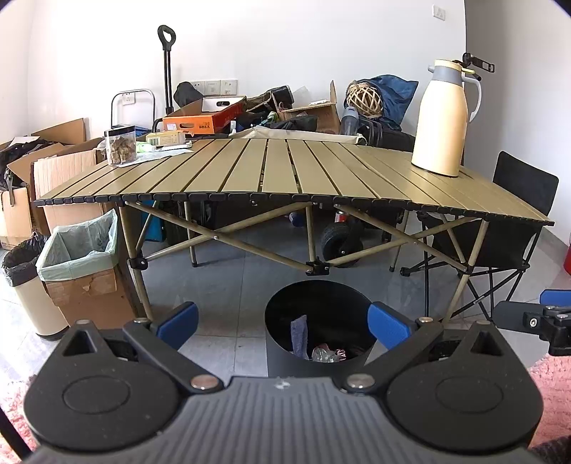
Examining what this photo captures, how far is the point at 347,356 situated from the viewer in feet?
1.980

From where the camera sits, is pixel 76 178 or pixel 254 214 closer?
pixel 76 178

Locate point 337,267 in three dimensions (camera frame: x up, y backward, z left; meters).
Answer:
(-0.121, -1.089, -0.222)

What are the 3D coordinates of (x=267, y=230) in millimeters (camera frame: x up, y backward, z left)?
(42, -1353, 83)

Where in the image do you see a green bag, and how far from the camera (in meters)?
(82, 264), 0.468 meters

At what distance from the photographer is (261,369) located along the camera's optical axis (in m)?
0.660

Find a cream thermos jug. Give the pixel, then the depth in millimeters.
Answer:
[441, 118], 540 millimeters

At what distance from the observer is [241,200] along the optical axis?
387 mm

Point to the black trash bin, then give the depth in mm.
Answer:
(317, 327), 633 mm

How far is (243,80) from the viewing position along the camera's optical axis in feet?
4.045

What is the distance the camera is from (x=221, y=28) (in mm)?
1068

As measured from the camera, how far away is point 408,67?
119.4 centimetres

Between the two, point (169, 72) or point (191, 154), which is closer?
point (191, 154)

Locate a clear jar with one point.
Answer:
(120, 144)

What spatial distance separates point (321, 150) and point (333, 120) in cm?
35.9

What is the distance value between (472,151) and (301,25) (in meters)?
2.374

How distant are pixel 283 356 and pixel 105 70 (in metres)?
1.735

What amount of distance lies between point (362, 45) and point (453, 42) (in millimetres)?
685

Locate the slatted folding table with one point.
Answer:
[278,171]

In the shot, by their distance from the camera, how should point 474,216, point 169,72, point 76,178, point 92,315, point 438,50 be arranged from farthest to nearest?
point 438,50
point 169,72
point 92,315
point 76,178
point 474,216

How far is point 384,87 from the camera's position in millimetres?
1123

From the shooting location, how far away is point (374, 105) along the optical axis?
3.820 ft
